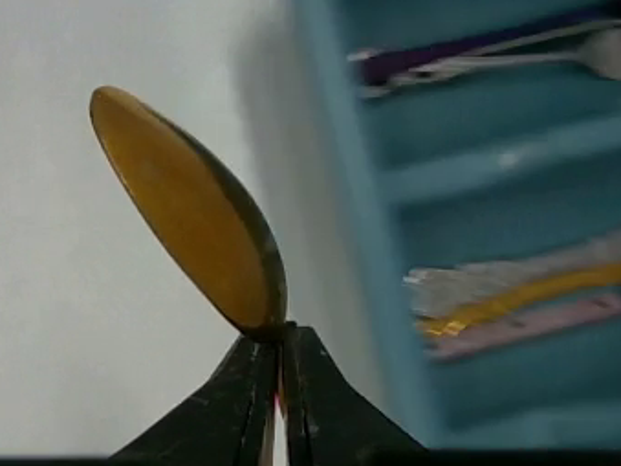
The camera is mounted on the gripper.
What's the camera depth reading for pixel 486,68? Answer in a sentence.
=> Pixel 486,68 sits 37.6 centimetres from the camera.
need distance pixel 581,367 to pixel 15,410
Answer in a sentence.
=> The Euclidean distance from pixel 581,367 to pixel 15,410 measures 27.5 centimetres.
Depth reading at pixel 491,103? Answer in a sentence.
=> Pixel 491,103 lies at roughly 37.7 centimetres from the camera.
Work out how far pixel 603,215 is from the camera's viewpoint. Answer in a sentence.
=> Pixel 603,215 lies at roughly 38.3 centimetres from the camera.
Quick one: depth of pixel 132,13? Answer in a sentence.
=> Along the camera's viewing axis, pixel 132,13 is 36.6 centimetres out.
